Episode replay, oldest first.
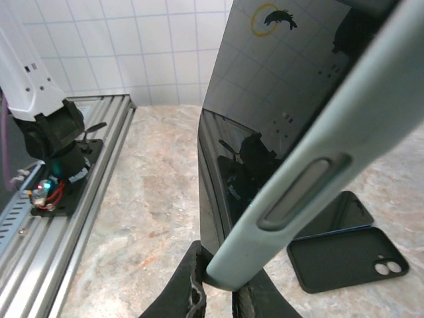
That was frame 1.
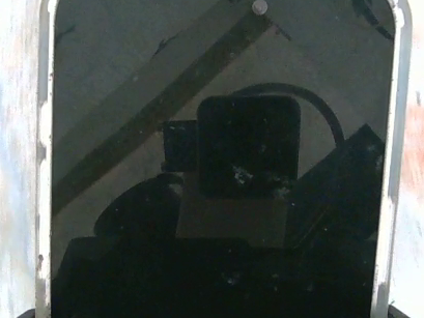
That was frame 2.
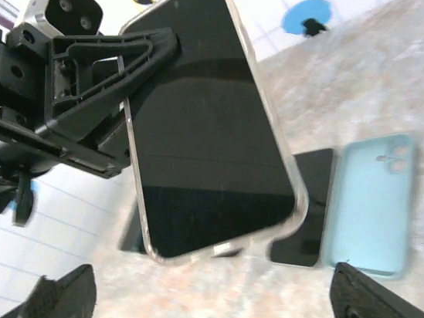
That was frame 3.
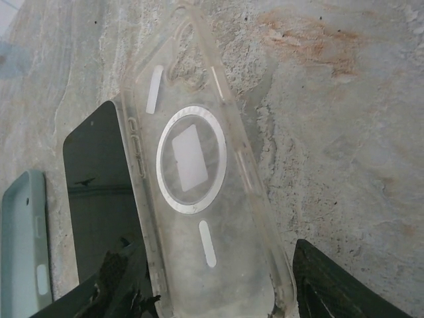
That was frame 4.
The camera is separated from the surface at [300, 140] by 11.0 cm.
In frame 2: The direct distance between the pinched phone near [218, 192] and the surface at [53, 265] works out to 4.1 cm.
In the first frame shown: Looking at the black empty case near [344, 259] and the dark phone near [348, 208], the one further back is the dark phone.
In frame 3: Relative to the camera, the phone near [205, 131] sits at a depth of 14.1 cm.
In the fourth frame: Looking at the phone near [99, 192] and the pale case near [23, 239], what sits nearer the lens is the phone.
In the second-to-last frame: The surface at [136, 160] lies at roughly 15.3 cm from the camera.
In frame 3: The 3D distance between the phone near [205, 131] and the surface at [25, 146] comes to 10.6 cm.
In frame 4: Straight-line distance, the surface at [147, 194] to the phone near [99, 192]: 3.5 cm.
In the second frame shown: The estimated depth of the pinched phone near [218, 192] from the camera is 8.9 cm.
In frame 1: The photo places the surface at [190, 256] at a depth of 7.8 cm.
